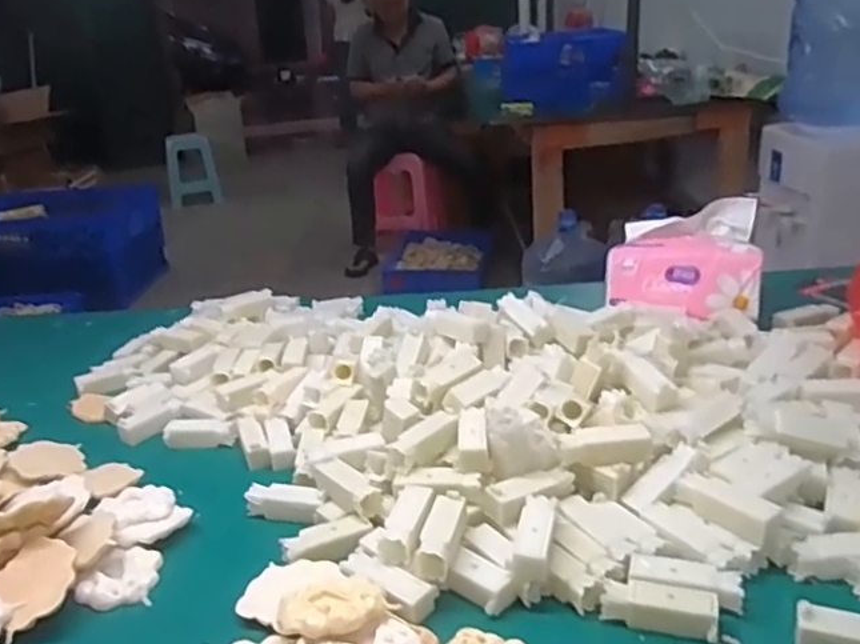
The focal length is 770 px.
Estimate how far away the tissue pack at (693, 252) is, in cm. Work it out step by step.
Opposite edges: (606, 259), (763, 259)
Physical size ≈ 16.1 cm
Size in pixels = 763 - 606 = 157 px
Depth = focal length * physical size / size in pixels = 770 * 16.1 / 157 = 79.0 cm
